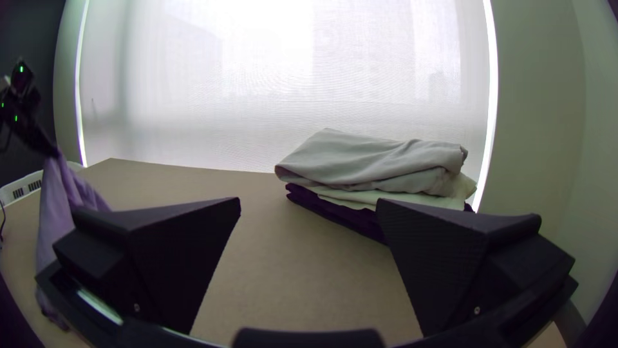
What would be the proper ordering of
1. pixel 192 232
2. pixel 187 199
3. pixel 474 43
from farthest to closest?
pixel 474 43
pixel 187 199
pixel 192 232

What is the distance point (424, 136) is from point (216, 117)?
0.62m

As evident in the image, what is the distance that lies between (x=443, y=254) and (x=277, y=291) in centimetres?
21.3

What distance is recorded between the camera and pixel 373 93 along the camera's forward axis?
574mm

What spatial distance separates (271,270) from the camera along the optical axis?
0.792 feet

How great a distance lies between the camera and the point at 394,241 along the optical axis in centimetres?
8.6

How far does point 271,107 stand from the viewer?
607mm

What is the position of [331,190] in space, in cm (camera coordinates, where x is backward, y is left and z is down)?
(-33.2, -3.4, 6.5)

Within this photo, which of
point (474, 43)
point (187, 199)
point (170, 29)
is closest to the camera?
point (187, 199)

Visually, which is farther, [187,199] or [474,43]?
[474,43]

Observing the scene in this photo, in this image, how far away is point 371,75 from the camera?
1.849 ft

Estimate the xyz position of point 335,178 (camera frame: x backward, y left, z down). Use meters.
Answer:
(-0.321, -0.038, 0.045)

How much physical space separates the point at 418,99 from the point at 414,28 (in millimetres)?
214

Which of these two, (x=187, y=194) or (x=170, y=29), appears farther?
(x=170, y=29)

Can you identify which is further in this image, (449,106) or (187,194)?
(449,106)

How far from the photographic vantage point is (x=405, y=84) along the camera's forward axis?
56.0 cm

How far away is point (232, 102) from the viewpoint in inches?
24.11

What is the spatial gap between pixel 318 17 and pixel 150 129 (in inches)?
27.17

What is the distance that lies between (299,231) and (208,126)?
0.47 metres

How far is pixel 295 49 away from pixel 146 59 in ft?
1.86

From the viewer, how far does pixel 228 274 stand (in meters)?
0.23

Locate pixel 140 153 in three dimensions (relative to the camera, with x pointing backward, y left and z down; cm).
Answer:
(-68.8, 67.2, 2.4)

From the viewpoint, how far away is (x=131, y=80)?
2.050 ft
